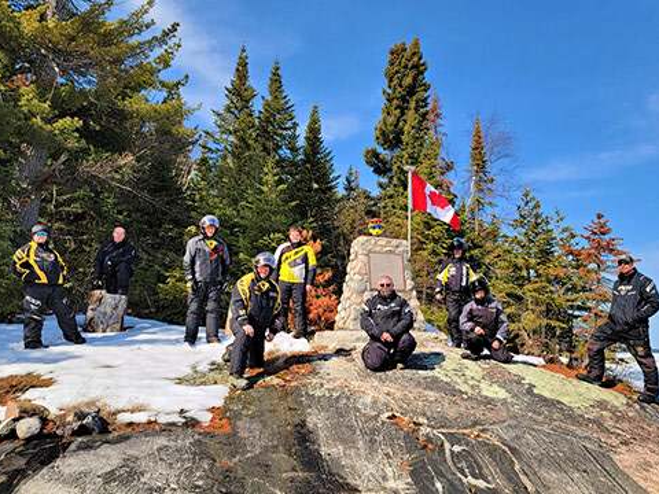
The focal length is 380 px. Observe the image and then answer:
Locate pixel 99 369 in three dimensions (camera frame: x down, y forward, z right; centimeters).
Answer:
(173, 552, -321)

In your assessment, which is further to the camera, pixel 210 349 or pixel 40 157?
pixel 40 157

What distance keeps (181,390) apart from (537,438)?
4251mm

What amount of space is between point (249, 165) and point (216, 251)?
1227 centimetres

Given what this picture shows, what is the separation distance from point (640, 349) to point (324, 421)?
16.3ft

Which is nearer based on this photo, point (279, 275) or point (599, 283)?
point (279, 275)

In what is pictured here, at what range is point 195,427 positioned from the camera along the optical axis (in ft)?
13.0

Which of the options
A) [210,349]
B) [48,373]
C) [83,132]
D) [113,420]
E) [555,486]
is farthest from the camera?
[83,132]

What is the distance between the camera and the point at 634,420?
4.77 meters

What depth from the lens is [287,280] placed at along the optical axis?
794cm

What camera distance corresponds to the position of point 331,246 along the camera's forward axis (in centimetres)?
1996

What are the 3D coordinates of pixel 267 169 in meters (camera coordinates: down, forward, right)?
(-3.45, 16.94, -2.72)

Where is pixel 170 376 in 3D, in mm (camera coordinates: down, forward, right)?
(1847, 5518, -2236)

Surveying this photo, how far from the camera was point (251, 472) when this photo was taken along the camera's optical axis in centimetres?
316

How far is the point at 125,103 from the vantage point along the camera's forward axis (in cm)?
1250

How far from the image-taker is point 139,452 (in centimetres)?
334

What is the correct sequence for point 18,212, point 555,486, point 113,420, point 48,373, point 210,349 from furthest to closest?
point 18,212
point 210,349
point 48,373
point 113,420
point 555,486

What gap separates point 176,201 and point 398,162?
1299cm

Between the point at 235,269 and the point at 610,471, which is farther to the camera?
the point at 235,269

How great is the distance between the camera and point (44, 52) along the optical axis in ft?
37.5

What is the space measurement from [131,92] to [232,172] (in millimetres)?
6957

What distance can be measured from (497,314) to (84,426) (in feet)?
20.5

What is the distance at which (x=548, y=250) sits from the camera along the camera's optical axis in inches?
620
